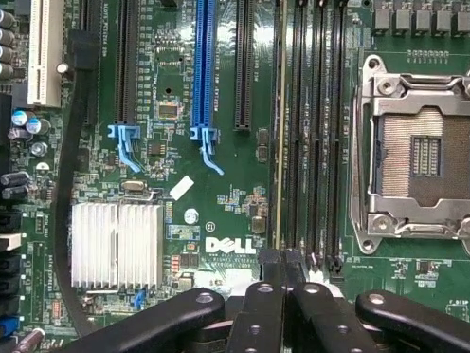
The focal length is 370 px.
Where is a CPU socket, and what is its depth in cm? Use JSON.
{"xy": [425, 130], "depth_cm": 19.1}
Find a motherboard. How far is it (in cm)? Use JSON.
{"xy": [306, 83], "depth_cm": 19.3}
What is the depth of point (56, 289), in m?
0.197
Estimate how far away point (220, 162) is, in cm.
19.6
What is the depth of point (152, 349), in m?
0.085
